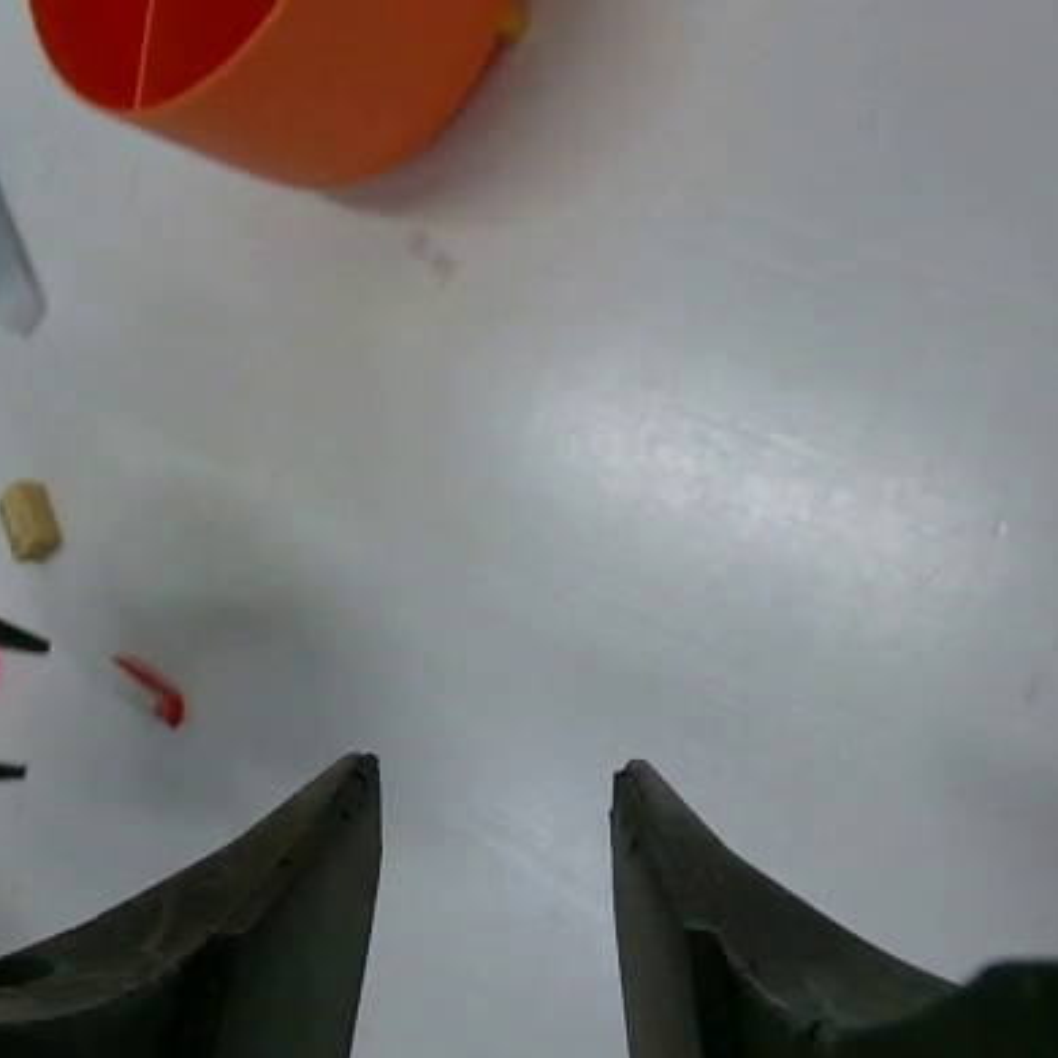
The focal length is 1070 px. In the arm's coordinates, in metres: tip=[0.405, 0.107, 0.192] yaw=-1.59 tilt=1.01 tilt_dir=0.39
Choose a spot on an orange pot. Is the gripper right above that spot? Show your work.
Orange pot: at (302, 93)
Where the gripper would land: (857, 724)
Offset right in the picture ≈ -0.137 m
Offset up in the picture ≈ 0.183 m
Picture right, in the arm's axes = (cos(yaw), sin(yaw)) = (cos(-1.59), sin(-1.59)) = (-0.019, -1.000)
Picture up, in the arm's axes = (-sin(yaw), cos(yaw)) = (1.000, -0.019)
Move = offset right · picture right + offset up · picture up = -0.137 · (-0.019, -1.000) + 0.183 · (1.000, -0.019) = (0.186, 0.134) m
Target = tip + move = (0.405, 0.107) + (0.186, 0.134) = (0.591, 0.241) m
Distance to move = √(0.186² + 0.134²) = 0.229 m
Lined up (within 0.02 m)? 0.229 ≥ 0.02, so no
